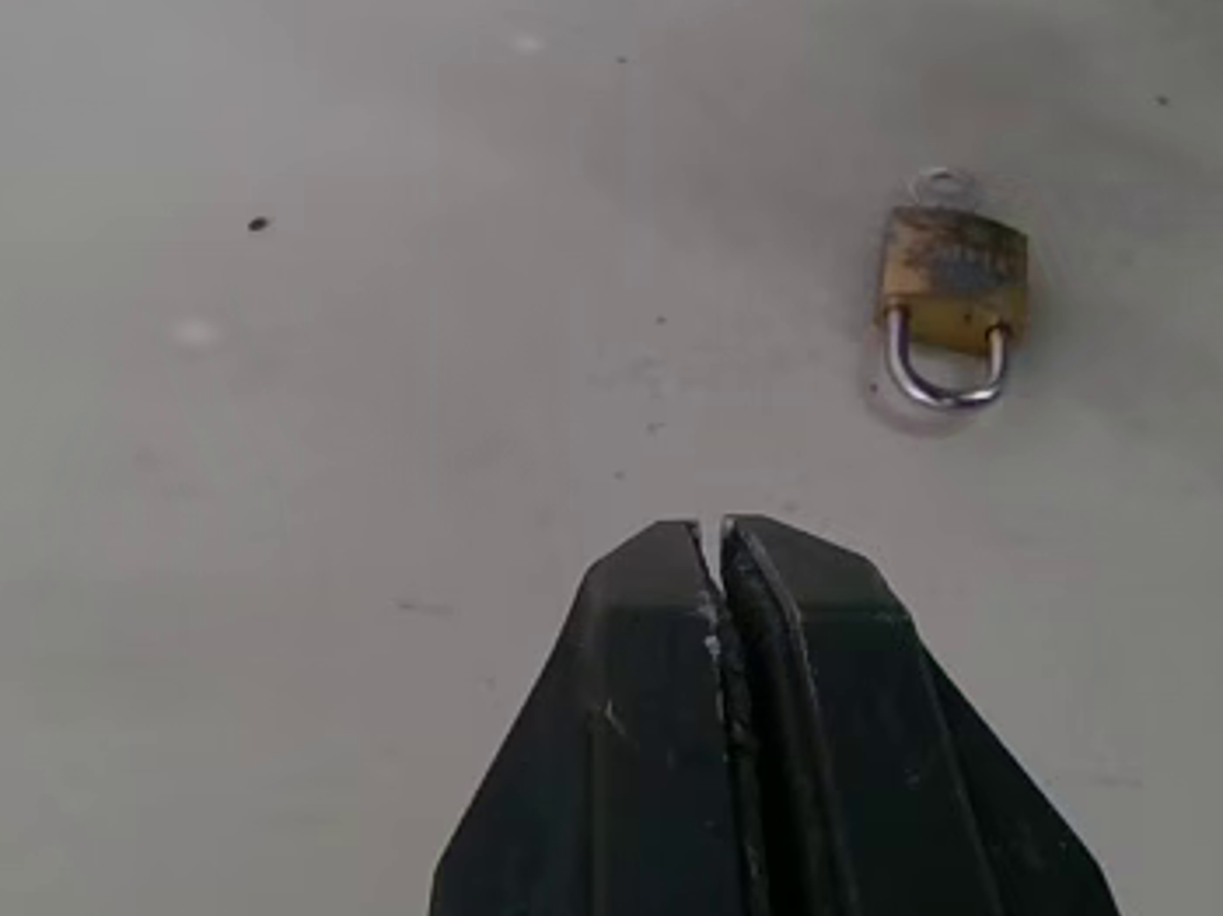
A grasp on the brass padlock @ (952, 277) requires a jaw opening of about 0.023 metres.
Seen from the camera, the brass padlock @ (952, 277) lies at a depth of 0.218 metres.
